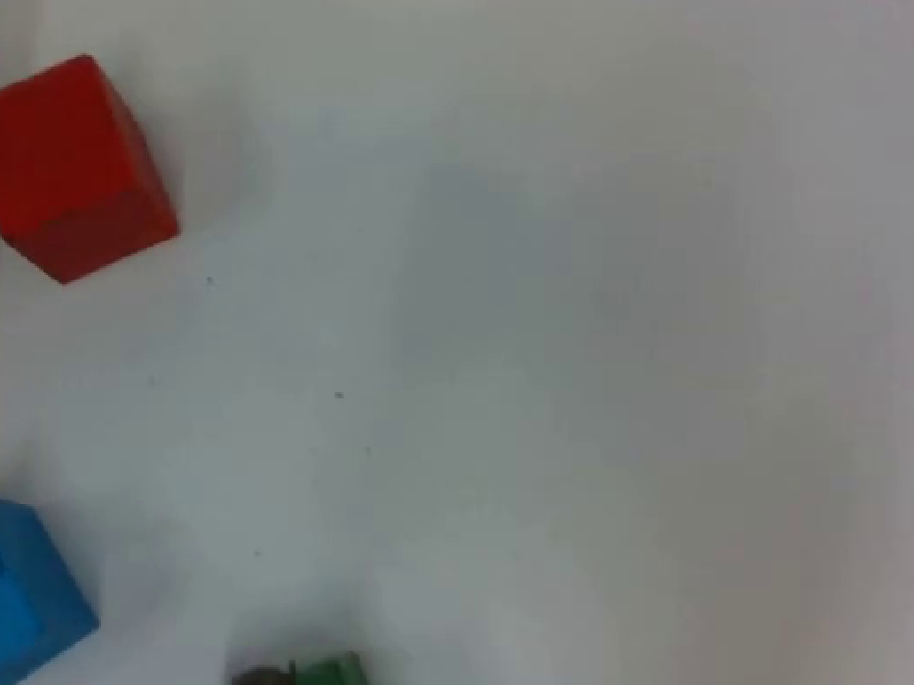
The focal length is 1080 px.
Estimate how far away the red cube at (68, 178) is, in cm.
35.3
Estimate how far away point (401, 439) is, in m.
0.366
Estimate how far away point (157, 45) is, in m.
0.401
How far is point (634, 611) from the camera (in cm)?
34.7
